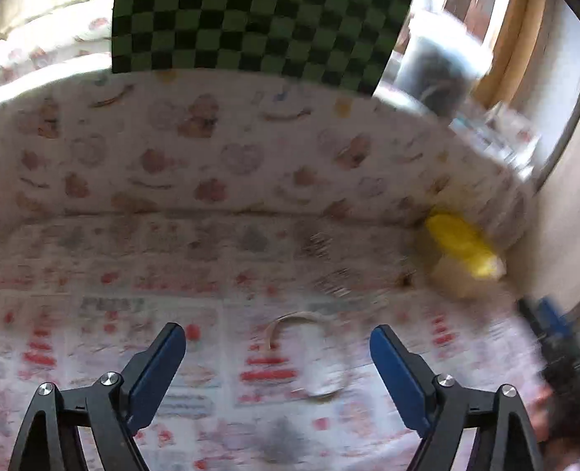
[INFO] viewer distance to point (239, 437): 12 cm.
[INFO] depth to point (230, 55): 11 cm.
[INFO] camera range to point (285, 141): 18 cm.
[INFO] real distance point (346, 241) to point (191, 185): 16 cm.
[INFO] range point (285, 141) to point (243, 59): 8 cm.
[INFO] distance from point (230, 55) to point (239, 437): 22 cm.
